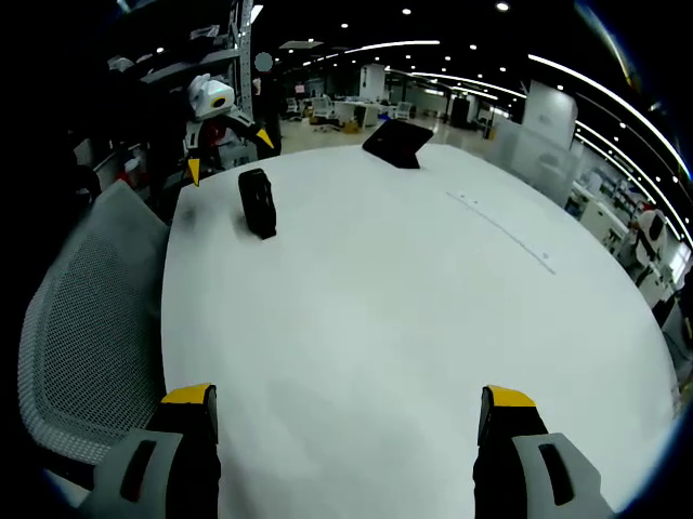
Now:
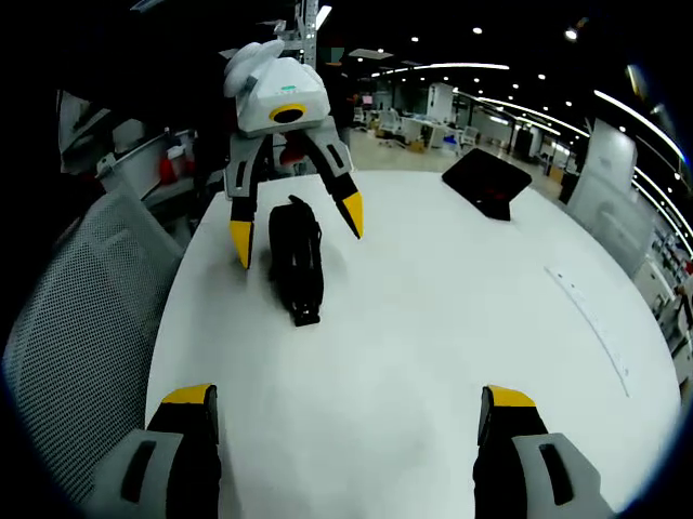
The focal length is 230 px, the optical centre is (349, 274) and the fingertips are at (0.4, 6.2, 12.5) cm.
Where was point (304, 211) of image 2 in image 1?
[258, 173]
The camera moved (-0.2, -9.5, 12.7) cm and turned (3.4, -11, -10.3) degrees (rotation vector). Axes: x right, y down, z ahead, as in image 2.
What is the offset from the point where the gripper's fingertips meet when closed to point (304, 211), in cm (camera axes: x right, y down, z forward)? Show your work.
Match in image 1: (258, 173)
Lens distortion: too large to triangulate
Estimated depth: about 21.6 cm
Right of the camera: about -4.3 cm
Down from the camera: about -6.2 cm
From the fingertips = (right, down, depth) - fingertips = (-4.3, -6.2, 21.6) - (0.4, 6.2, 12.5) = (-4.7, -12.4, 9.1) cm
Would the fingertips close on that exact spot? no
